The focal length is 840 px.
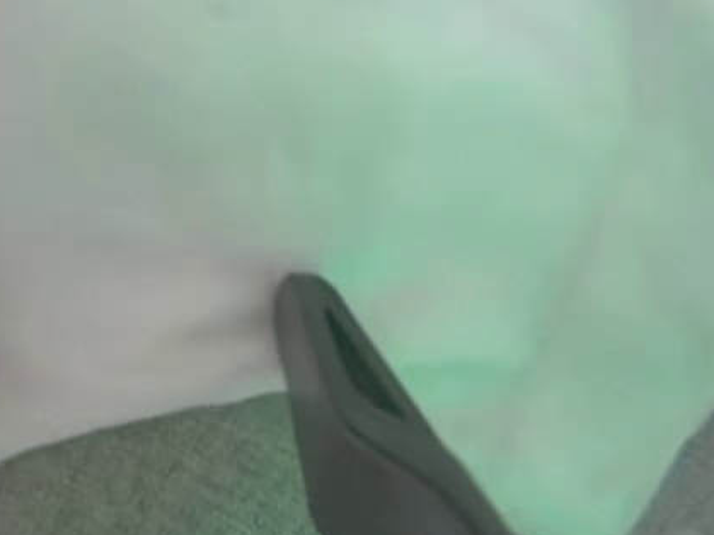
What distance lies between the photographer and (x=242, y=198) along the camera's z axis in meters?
0.103

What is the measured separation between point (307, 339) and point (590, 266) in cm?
4.5

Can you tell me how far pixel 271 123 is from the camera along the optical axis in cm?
10.2

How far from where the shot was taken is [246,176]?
10.3cm

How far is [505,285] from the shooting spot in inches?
4.89

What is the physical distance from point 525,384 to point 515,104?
3.9 centimetres

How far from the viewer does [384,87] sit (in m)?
0.106

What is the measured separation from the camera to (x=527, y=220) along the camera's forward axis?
0.399 feet

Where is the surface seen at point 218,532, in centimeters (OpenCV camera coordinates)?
(-1.9, 3.6, 12.2)

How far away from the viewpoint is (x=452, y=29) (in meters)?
0.107

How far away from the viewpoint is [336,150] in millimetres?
107

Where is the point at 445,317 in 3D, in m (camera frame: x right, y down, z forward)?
(0.011, 0.006, 0.123)

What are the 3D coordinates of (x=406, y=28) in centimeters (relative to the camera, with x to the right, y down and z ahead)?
(0.6, -2.9, 10.5)

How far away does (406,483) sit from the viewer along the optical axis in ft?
0.275
